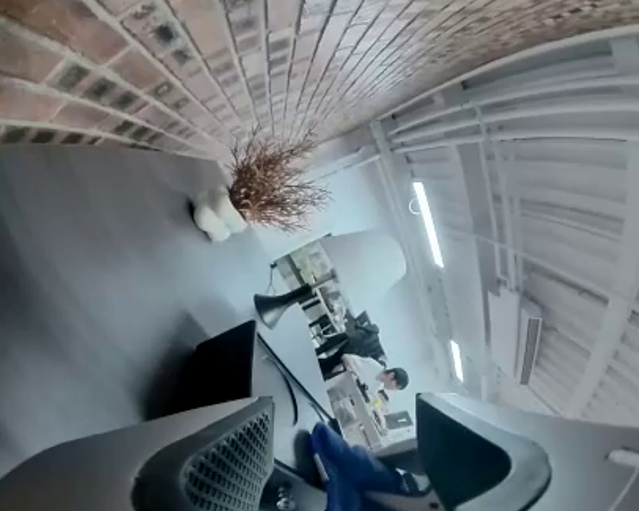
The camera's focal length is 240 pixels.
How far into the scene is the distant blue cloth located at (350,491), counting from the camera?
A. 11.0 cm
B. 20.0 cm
B. 20.0 cm
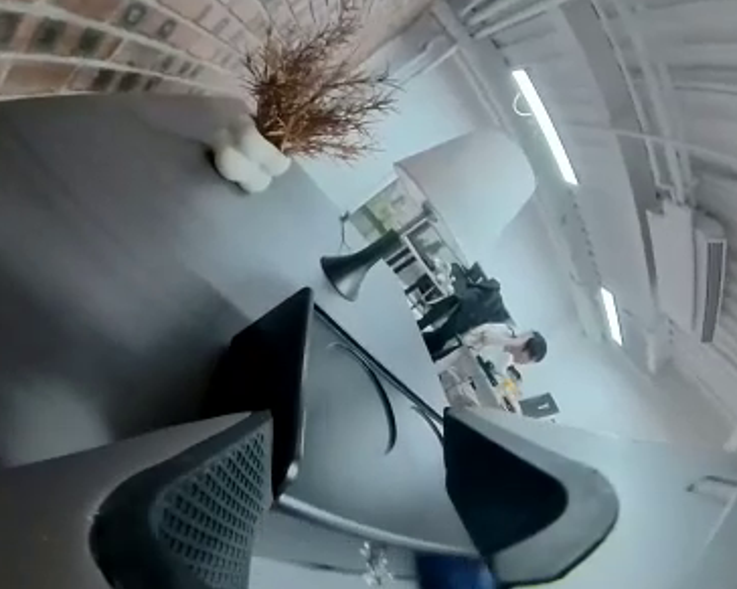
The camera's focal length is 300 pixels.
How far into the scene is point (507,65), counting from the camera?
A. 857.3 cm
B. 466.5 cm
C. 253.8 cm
C. 253.8 cm
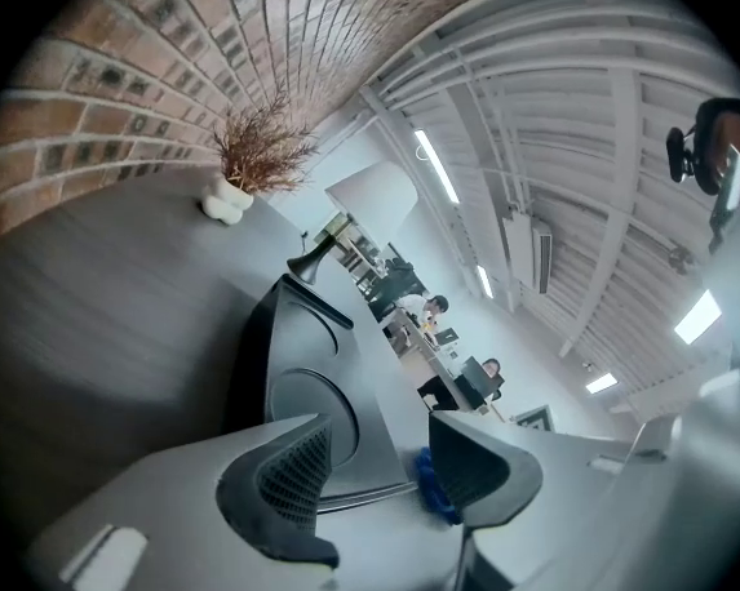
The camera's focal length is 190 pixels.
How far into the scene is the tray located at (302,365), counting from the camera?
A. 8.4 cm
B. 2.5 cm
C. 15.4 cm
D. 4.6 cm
C. 15.4 cm
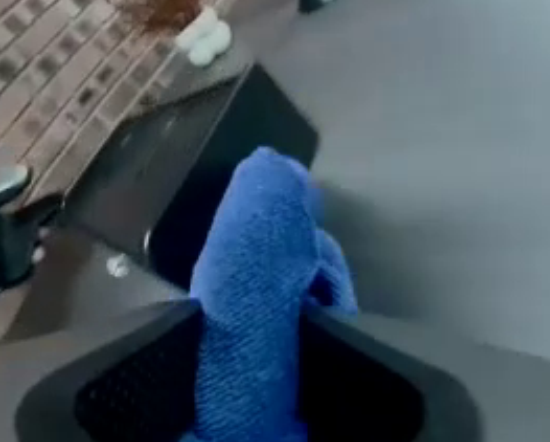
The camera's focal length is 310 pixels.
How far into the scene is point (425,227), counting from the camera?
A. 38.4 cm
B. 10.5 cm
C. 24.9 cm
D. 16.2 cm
D. 16.2 cm
